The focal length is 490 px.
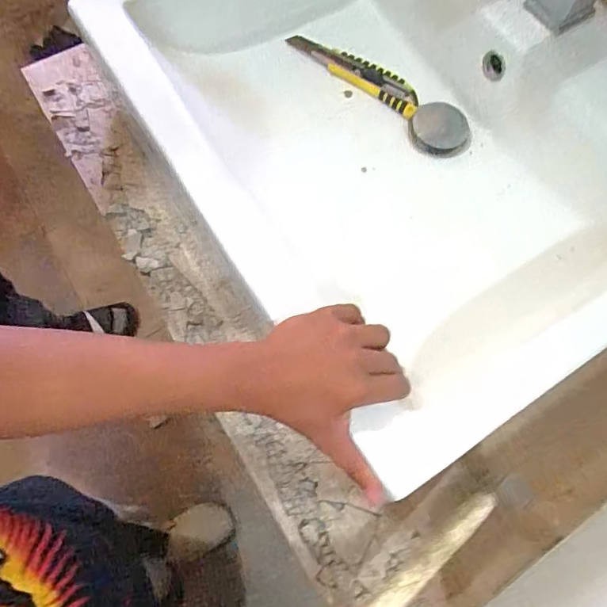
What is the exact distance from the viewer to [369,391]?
322 mm

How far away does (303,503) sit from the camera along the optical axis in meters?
0.471

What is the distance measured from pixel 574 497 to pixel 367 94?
499mm

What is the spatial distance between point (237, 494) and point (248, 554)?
139mm

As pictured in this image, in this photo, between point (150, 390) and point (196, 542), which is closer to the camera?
point (150, 390)

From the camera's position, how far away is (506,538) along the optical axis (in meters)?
0.468

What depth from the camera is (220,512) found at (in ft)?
3.974

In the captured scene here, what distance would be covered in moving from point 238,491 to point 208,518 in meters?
0.094

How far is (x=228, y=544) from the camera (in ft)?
3.865

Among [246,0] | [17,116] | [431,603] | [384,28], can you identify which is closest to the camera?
[431,603]

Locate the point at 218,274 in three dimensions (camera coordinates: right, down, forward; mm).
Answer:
(-95, -32, 546)

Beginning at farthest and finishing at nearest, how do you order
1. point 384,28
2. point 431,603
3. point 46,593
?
1. point 384,28
2. point 431,603
3. point 46,593

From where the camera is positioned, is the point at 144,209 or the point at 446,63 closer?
the point at 144,209

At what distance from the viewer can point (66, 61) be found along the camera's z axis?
674mm

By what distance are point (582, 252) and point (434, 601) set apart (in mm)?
371

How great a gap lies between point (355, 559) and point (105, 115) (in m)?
0.610

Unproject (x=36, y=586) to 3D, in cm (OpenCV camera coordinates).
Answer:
(-17.7, 18.7, 32.3)

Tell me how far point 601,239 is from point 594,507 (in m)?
0.266

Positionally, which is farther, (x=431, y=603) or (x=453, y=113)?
(x=453, y=113)

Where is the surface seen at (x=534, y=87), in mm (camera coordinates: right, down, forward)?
(247, -231, 522)

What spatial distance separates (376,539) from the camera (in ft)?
1.507

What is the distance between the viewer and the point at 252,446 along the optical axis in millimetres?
488

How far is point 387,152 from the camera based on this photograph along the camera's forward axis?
583mm
